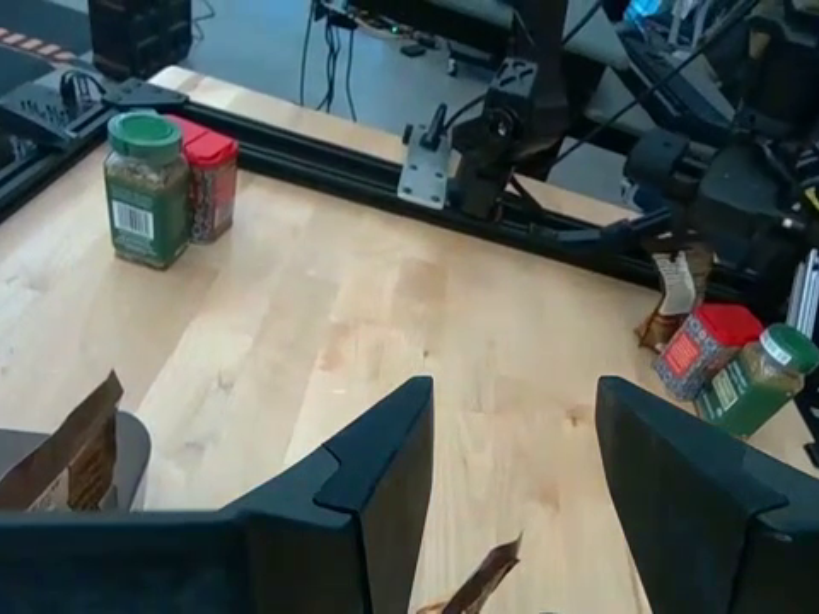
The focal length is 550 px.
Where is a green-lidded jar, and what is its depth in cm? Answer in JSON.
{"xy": [144, 162], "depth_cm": 36.9}
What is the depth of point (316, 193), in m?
0.566
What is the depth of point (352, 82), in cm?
282.2
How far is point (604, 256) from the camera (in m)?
0.624
